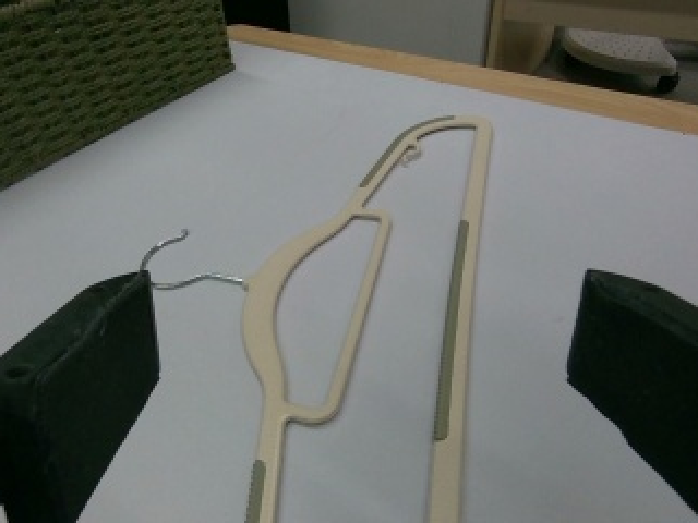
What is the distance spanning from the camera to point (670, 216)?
29.7 centimetres

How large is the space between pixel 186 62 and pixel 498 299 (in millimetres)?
387

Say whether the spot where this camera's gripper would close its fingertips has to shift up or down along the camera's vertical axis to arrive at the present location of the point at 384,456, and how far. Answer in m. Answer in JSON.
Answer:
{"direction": "down", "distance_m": 0.076}

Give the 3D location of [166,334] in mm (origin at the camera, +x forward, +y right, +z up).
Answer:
(256, -101, -40)

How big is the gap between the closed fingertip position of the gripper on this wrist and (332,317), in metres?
0.148

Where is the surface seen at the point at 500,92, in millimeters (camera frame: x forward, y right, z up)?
(474, 148, 166)

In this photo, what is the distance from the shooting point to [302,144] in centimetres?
39.4

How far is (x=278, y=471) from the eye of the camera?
199 mm

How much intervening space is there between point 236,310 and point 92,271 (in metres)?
0.109

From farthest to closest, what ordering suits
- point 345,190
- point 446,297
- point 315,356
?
1. point 345,190
2. point 446,297
3. point 315,356

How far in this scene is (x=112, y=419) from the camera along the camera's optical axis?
0.074 m

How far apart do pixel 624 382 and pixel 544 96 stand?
0.437 meters

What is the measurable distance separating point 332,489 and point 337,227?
16.4 centimetres

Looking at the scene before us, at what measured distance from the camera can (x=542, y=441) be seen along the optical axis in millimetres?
203

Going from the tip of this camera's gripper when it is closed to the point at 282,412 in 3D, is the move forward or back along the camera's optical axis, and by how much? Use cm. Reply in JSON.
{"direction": "forward", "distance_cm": 10.4}

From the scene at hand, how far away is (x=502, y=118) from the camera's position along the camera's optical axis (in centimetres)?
39.8

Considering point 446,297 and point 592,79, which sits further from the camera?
point 592,79

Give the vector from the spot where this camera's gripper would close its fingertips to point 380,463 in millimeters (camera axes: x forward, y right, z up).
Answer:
(87, 11, -78)

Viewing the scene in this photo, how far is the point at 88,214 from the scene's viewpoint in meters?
0.343

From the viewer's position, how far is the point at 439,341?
0.797ft

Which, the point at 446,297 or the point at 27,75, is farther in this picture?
the point at 27,75

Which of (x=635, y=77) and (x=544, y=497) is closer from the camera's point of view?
(x=544, y=497)

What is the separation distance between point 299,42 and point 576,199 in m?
0.431

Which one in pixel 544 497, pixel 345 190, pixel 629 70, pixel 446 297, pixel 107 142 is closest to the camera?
pixel 544 497

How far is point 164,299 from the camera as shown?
0.276 metres

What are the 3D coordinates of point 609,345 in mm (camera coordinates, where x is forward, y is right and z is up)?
(88, 47, -15)
